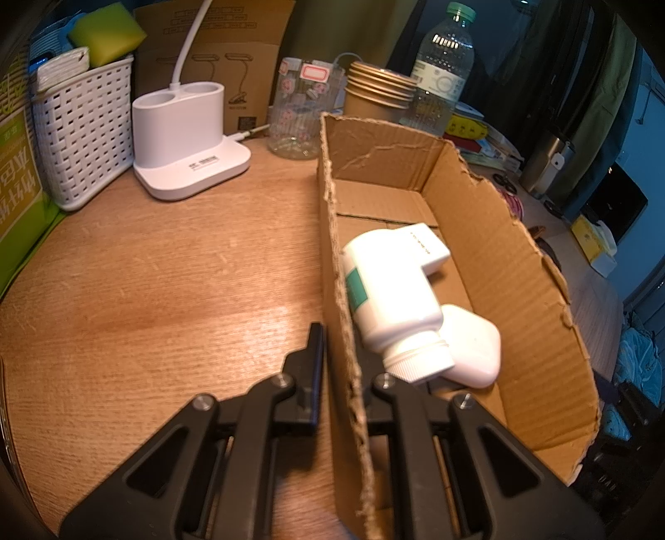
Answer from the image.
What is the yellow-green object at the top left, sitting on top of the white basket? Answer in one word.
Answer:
Sponge
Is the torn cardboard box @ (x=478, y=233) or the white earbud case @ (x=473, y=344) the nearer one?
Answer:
the white earbud case
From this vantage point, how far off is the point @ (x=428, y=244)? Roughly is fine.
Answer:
0.16 m
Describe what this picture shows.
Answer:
A black two-fingered gripper grips the side of a cardboard box holding a few white items, on a wooden table with a white basket, paper cups and a plastic bottle in the background.
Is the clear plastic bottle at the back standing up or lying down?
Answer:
Standing up
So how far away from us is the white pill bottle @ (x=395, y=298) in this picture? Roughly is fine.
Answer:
0.11 m
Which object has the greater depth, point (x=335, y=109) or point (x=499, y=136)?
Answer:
point (x=499, y=136)
